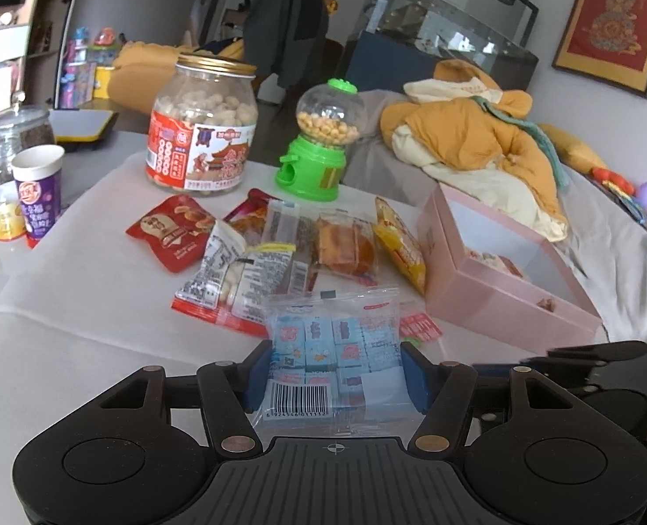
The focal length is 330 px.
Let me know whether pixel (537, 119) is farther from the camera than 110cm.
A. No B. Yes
B
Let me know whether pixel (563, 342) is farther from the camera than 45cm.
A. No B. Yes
A
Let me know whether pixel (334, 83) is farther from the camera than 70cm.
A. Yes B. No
B
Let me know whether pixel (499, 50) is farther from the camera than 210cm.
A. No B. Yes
A
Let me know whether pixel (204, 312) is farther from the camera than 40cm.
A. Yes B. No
B
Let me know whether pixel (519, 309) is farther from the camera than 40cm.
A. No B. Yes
A
